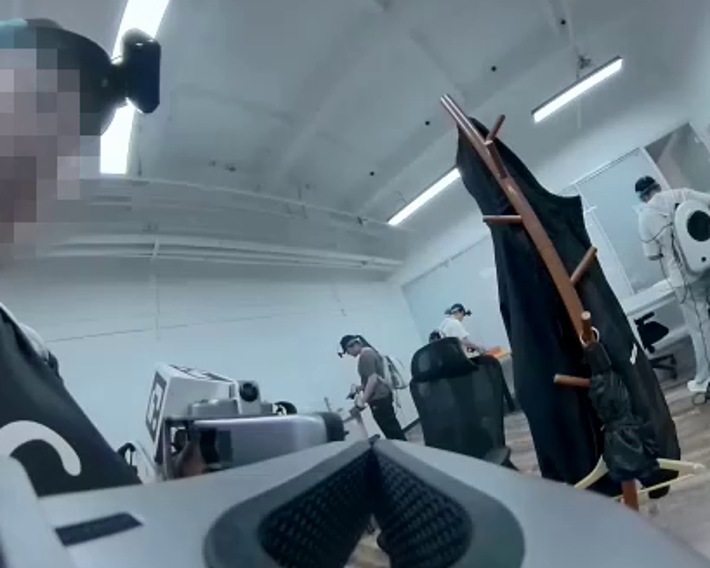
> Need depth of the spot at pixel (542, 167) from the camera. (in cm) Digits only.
324.3
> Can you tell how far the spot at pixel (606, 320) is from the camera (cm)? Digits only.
38.8
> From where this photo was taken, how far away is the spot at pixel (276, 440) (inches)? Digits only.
5.3
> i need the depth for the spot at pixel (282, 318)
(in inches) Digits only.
127.0
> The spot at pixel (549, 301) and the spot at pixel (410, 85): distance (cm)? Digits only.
313.4
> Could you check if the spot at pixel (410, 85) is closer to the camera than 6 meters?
Yes
